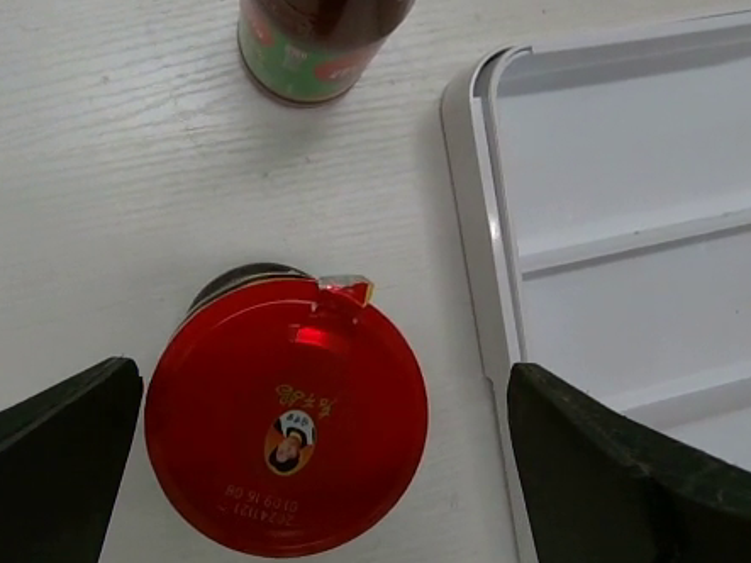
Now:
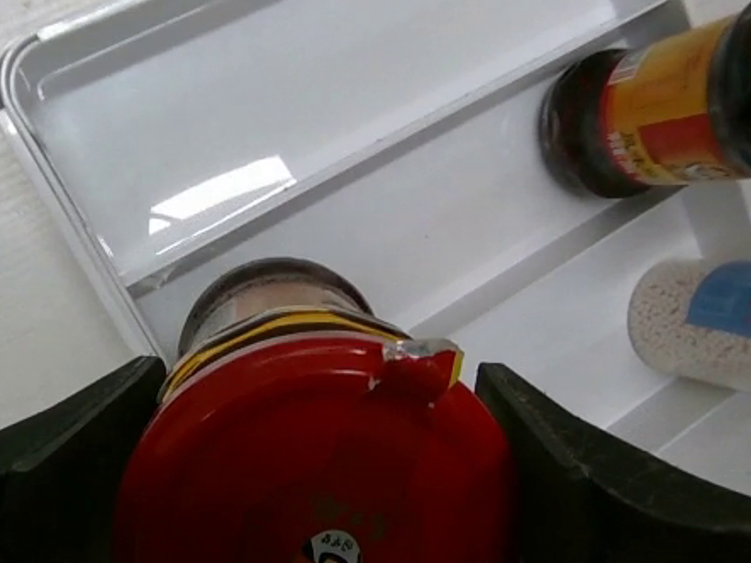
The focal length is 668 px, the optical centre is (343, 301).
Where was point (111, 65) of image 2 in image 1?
[536, 85]
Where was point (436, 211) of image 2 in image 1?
out of view
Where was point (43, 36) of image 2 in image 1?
[533, 49]
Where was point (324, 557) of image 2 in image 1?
moved
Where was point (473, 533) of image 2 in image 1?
moved
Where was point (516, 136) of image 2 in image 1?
out of view
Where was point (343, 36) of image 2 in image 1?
[723, 114]
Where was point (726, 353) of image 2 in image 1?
out of view
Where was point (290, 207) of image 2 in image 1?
[635, 249]
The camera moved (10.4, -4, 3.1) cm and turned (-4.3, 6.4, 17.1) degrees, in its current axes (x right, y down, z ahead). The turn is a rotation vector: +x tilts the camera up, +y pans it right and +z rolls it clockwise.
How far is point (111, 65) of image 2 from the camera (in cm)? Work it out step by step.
Match in image 1: (536, 85)
Lens distortion: small
Without the rotation = (536, 85) rotated by (4.3, -6.4, -17.1) degrees = (384, -3)
Disparity in x = 384 - 111 = 273 px
Pixels from centre = 384 - 343 = 41 px
Depth = (focal length * move right - pixels from centre * move ahead) / disparity = (668 * 10.4 - 41 * 3.1) / 273 = (6947.2 - 127.1) / 273 = 6820.1 / 273 = 25.0 cm
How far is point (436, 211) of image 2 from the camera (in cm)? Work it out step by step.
Match in image 1: out of view, so can't triangulate
Estimated depth: about 29.7 cm
